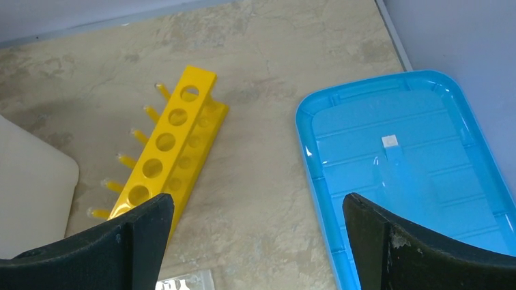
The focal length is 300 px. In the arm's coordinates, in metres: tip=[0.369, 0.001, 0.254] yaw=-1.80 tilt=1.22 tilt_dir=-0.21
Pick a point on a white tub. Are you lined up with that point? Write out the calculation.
White tub: at (20, 173)
Going straight down, the gripper lands at: (272, 239)
Error right in the picture ≈ -0.255 m
Error up in the picture ≈ 0.059 m
Picture right, in the arm's axes = (cos(yaw), sin(yaw)) = (cos(-1.80), sin(-1.80)) = (-0.227, -0.974)
Picture up, in the arm's axes = (-sin(yaw), cos(yaw)) = (0.974, -0.227)
Move = error right * picture right + error up * picture up = -0.255 * (-0.227, -0.974) + 0.059 * (0.974, -0.227) = (0.115, 0.235) m
Goal = tip + move = (0.369, 0.001) + (0.115, 0.235) = (0.484, 0.236) m
Distance to move = sqrt(0.115^2 + 0.235^2) = 0.262 m
Lined up (within 0.02 m)? 0.262 >= 0.02, so no
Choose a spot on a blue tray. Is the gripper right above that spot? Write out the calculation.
Blue tray: at (394, 148)
Going straight down, the gripper lands at: (272, 239)
Error right in the picture ≈ 0.167 m
Error up in the picture ≈ 0.118 m
Picture right, in the arm's axes = (cos(yaw), sin(yaw)) = (cos(-1.80), sin(-1.80)) = (-0.227, -0.974)
Picture up, in the arm's axes = (-sin(yaw), cos(yaw)) = (0.974, -0.227)
Move = error right * picture right + error up * picture up = 0.167 * (-0.227, -0.974) + 0.118 * (0.974, -0.227) = (0.077, -0.189) m
Goal = tip + move = (0.369, 0.001) + (0.077, -0.189) = (0.446, -0.188) m
Distance to move = sqrt(0.077^2 + (-0.189)^2) = 0.204 m
Lined up (within 0.02 m)? 0.204 >= 0.02, so no
